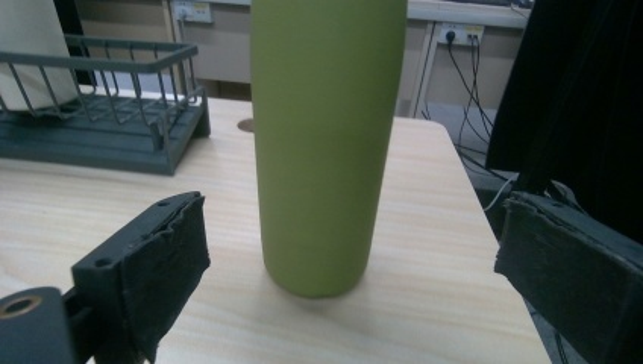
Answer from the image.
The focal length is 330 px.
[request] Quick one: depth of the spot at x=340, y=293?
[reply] Approximately 8.0 inches.
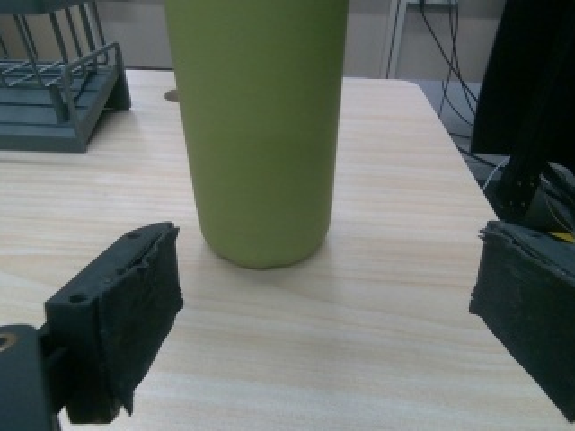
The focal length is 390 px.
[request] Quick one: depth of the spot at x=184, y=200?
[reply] Approximately 9.8 inches.
